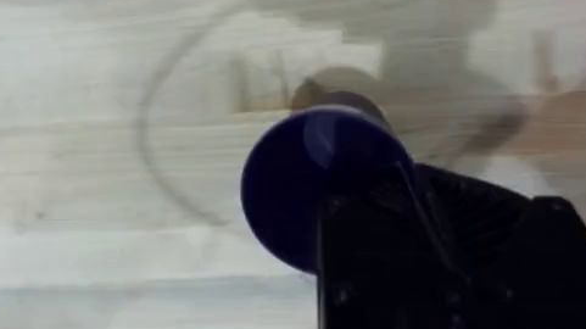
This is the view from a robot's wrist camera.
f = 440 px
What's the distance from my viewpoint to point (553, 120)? around 32.6 cm
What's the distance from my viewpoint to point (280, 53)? around 33.2 cm
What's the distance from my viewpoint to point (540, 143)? around 33.1 cm
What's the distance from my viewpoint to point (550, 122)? around 32.6 cm
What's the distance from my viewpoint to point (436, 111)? around 33.2 cm
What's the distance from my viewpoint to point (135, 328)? around 39.9 cm
